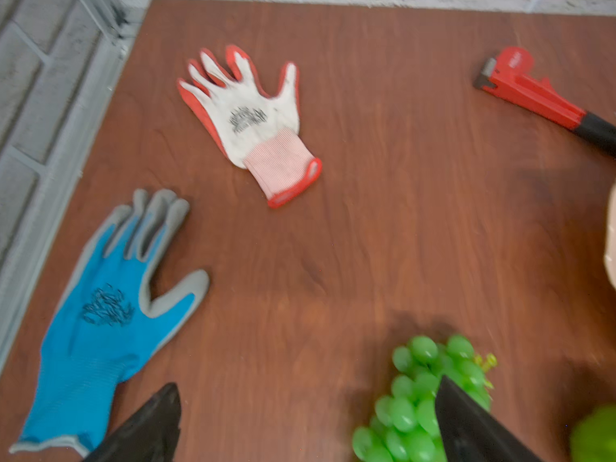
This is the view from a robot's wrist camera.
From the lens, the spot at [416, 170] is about 30 cm away.
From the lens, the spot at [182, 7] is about 41 cm away.
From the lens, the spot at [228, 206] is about 29 cm away.
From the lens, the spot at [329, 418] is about 22 cm away.
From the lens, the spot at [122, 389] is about 24 cm away.
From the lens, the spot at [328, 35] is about 38 cm away.
